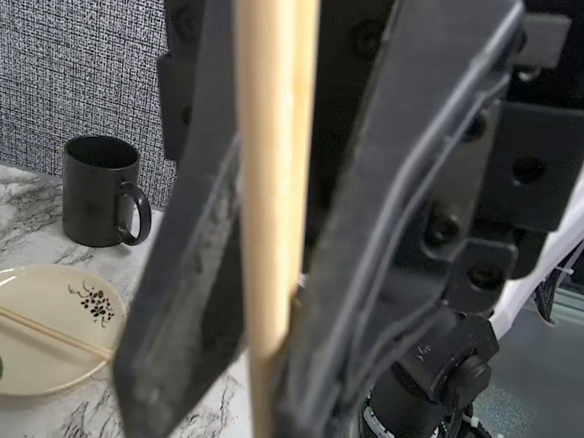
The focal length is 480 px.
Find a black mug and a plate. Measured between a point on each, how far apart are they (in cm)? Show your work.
Black mug: pixel (102, 193), depth ≈ 50.5 cm
Plate: pixel (2, 356), depth ≈ 39.1 cm
Offset in the image plane ≈ 13.9 cm
Depth offset = 50.5 - 39.1 = 11.4 cm
Distance = √(offset in the image plane² + depth offset²) = √(13.9² + 11.4²) = 18.0 cm
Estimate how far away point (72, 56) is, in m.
0.628
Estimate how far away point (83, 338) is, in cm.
42.5
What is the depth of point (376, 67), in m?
0.074
